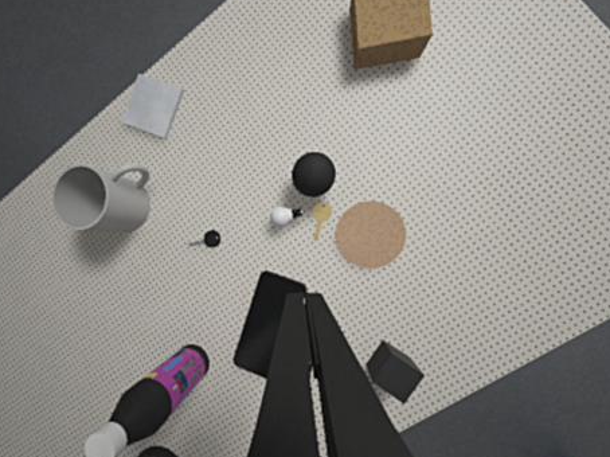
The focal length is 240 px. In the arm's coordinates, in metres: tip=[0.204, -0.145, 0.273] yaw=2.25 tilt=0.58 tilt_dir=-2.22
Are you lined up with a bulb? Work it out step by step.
Bulb: at (284, 215)
Going straight down, the gripper lands at: (313, 261)
Gap right in the picture ≈ -0.037 m
Gap up in the picture ≈ 0.062 m
Picture right, in the arm's axes = (cos(yaw), sin(yaw)) = (cos(2.25), sin(2.25)) = (-0.628, 0.778)
Picture up, in the arm's axes = (-sin(yaw), cos(yaw)) = (-0.778, -0.628)
Move = gap right × picture right + gap up × picture up = -0.037 × (-0.628, 0.778) + 0.062 × (-0.778, -0.628) = (-0.025, -0.068) m
New position = tip + move = (0.204, -0.145) + (-0.025, -0.068) = (0.179, -0.213) m
Length of the move = √((-0.025)² + (-0.068)²) = 0.072 m
Lined up (within 0.02 m)? 0.072 ≥ 0.02, so no
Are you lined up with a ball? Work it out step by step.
Ball: at (313, 174)
Going straight down, the gripper lands at: (313, 261)
Gap right in the picture ≈ 0.004 m
Gap up in the picture ≈ 0.106 m
Picture right, in the arm's axes = (cos(yaw), sin(yaw)) = (cos(2.25), sin(2.25)) = (-0.628, 0.778)
Picture up, in the arm's axes = (-sin(yaw), cos(yaw)) = (-0.778, -0.628)
Move = gap right × picture right + gap up × picture up = 0.004 × (-0.628, 0.778) + 0.106 × (-0.778, -0.628) = (-0.085, -0.063) m
New position = tip + move = (0.204, -0.145) + (-0.085, -0.063) = (0.119, -0.208) m
Length of the move = √((-0.085)² + (-0.063)²) = 0.106 m
Lined up (within 0.02 m)? 0.106 ≥ 0.02, so no
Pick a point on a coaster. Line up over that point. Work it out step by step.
Coaster: at (371, 234)
Going straight down, the gripper lands at: (313, 261)
Gap right in the picture ≈ 0.077 m
Gap up in the picture ≈ 0.035 m
Picture right, in the arm's axes = (cos(yaw), sin(yaw)) = (cos(2.25), sin(2.25)) = (-0.628, 0.778)
Picture up, in the arm's axes = (-sin(yaw), cos(yaw)) = (-0.778, -0.628)
Move = gap right × picture right + gap up × picture up = 0.077 × (-0.628, 0.778) + 0.035 × (-0.778, -0.628) = (-0.076, 0.038) m
New position = tip + move = (0.204, -0.145) + (-0.076, 0.038) = (0.128, -0.107) m
Length of the move = √((-0.076)² + 0.038²) = 0.085 m
Lined up already (within 0.02 m)? 0.085 ≥ 0.02, so no
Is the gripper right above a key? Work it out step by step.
Key: at (321, 217)
Going straight down, the gripper lands at: (313, 261)
Gap right in the picture ≈ 0.012 m
Gap up in the picture ≈ 0.061 m
Picture right, in the arm's axes = (cos(yaw), sin(yaw)) = (cos(2.25), sin(2.25)) = (-0.628, 0.778)
Picture up, in the arm's axes = (-sin(yaw), cos(yaw)) = (-0.778, -0.628)
Move = gap right × picture right + gap up × picture up = 0.012 × (-0.628, 0.778) + 0.061 × (-0.778, -0.628) = (-0.055, -0.029) m
New position = tip + move = (0.204, -0.145) + (-0.055, -0.029) = (0.149, -0.174) m
Length of the move = √((-0.055)² + (-0.029)²) = 0.062 m
Lined up (within 0.02 m)? 0.062 ≥ 0.02, so no
